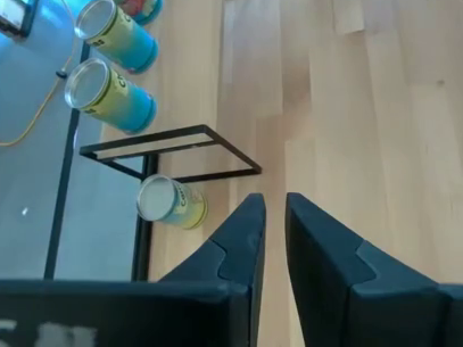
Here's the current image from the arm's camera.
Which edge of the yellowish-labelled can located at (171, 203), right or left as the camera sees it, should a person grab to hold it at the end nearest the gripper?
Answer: Right.
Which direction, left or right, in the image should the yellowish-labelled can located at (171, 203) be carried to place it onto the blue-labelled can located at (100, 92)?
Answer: Left.
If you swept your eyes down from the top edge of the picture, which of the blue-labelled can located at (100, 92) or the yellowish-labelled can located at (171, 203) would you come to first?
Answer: The blue-labelled can.
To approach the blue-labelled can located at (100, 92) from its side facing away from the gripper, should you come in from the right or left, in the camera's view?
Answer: Left.
